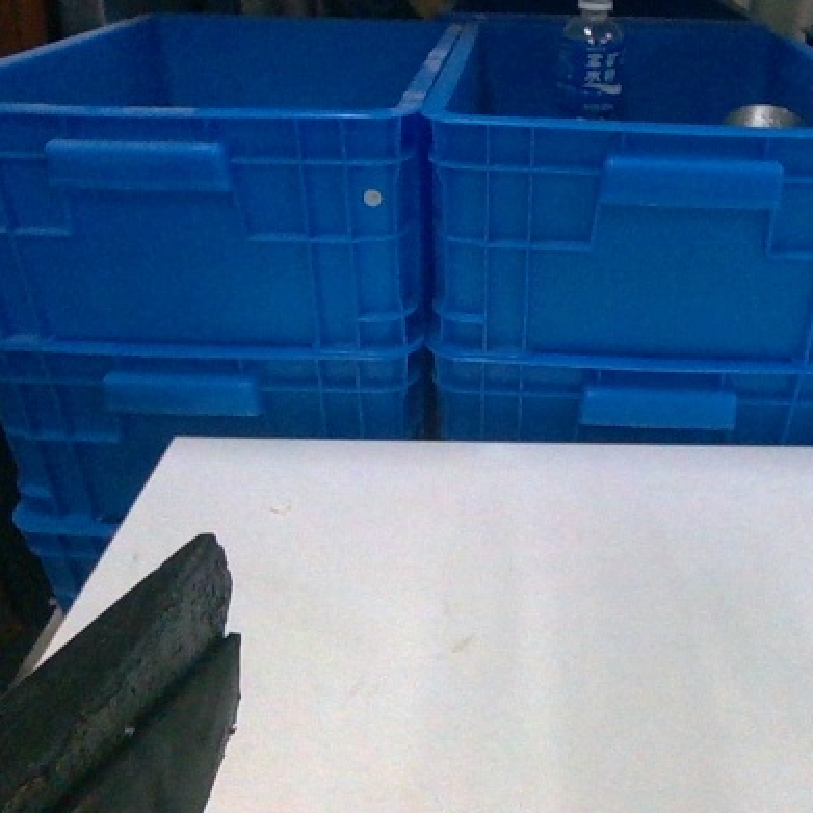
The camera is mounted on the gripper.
I need the distance between the fingertips and the dark-blue crate at (664, 231). In centimetres, please. Leave out the unit.
Answer: 43.8
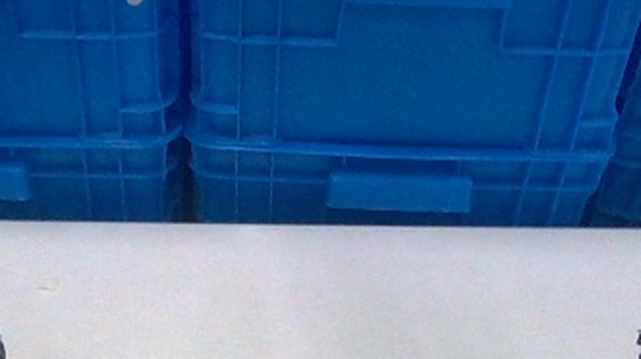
I need the distance between the fingertips and the dark-blue crate at (406, 27). In centimetres, please. Leave out the unit.
Answer: 43.8
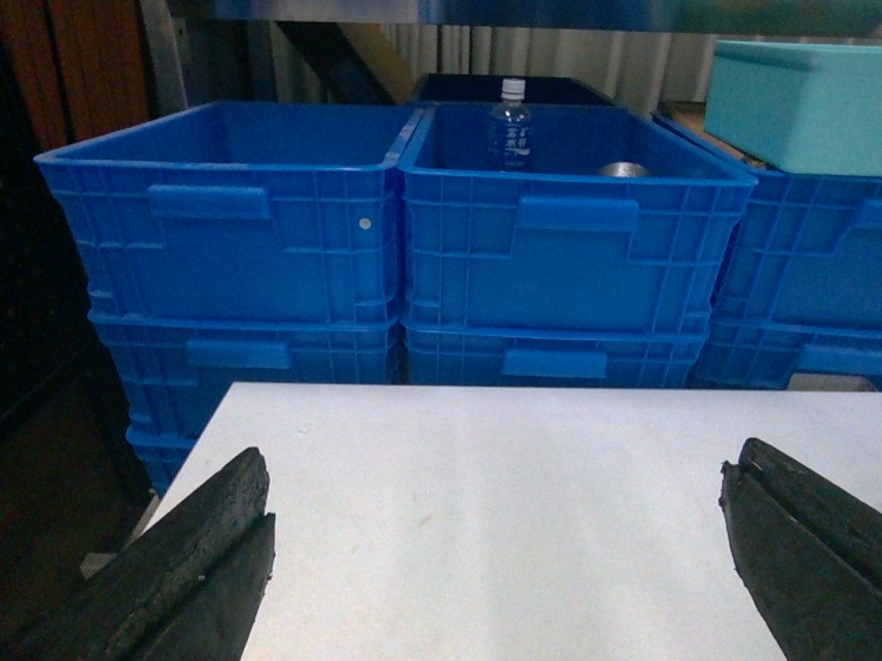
I need the distance between the fingertips and the dark-blue crate at (556, 247). In centimetres, please. Leave out the unit.
Answer: 43.6
